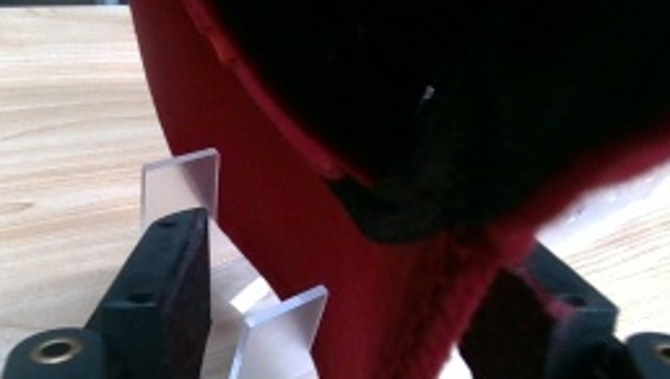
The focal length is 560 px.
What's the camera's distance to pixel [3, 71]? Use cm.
around 29.4cm
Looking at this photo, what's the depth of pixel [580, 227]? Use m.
around 0.316m
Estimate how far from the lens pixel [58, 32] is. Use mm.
around 333mm
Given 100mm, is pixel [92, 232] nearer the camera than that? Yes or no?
no
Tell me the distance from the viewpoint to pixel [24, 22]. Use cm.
around 33.1cm
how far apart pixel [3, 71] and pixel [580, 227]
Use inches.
around 12.8in
